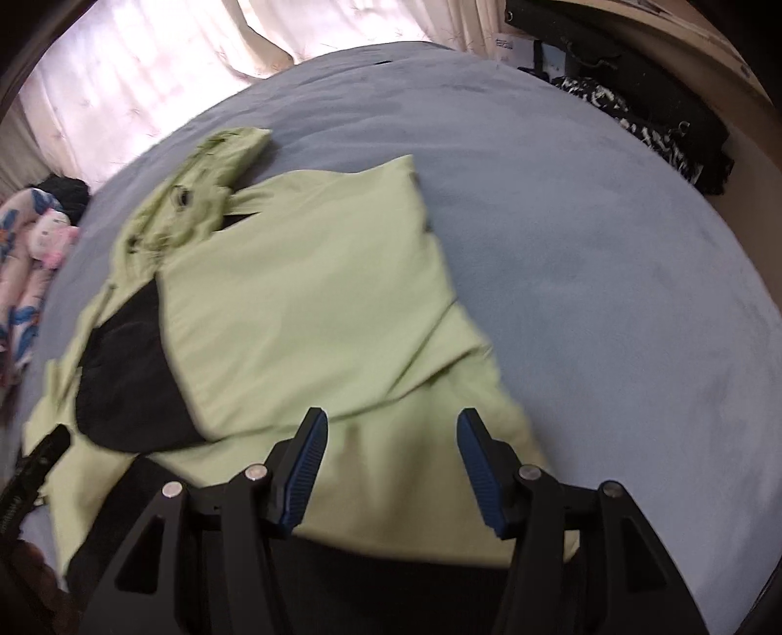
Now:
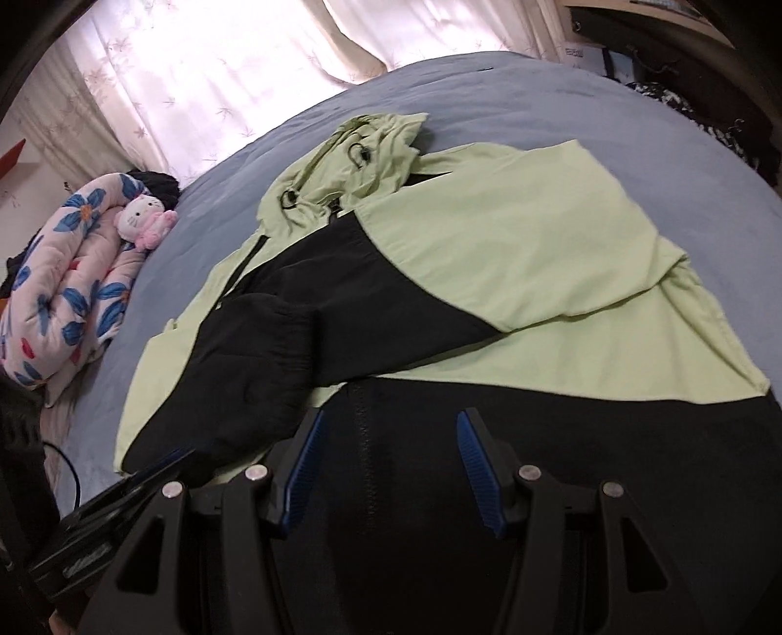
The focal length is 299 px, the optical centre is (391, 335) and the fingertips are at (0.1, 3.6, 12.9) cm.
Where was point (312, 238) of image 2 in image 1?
[136, 297]
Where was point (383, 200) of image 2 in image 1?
[184, 257]
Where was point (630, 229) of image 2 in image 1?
[401, 306]
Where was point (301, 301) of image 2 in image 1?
[113, 373]
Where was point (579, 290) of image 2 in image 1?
[296, 398]
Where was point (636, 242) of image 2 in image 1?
[400, 327]
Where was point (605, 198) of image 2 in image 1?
[386, 256]
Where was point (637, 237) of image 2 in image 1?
[404, 319]
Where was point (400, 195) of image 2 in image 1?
[196, 251]
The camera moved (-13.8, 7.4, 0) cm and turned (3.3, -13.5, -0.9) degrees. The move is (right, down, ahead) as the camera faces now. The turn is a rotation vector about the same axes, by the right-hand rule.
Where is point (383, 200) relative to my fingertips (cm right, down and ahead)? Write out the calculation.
In image 1: (184, 257)
Lens distortion: too large to triangulate
Depth by eye ≈ 28.3 cm
Right of the camera ≈ -0.8 cm
Down from the camera ≈ -13.8 cm
Offset = (right, down, depth) - fingertips = (-0.8, -13.8, 28.3) - (0.1, 3.6, 12.9) = (-0.9, -17.4, 15.4) cm
Between the fingers? no
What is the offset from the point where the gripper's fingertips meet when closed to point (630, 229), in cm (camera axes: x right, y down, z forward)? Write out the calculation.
In image 1: (401, 306)
Lens distortion: too large to triangulate
Depth by eye ≈ 16.5 cm
Right of the camera ≈ 18.6 cm
Down from the camera ≈ -8.2 cm
Offset = (right, down, depth) - fingertips = (18.6, -8.2, 16.5) - (0.1, 3.6, 12.9) = (18.5, -11.8, 3.6) cm
Between the fingers? no
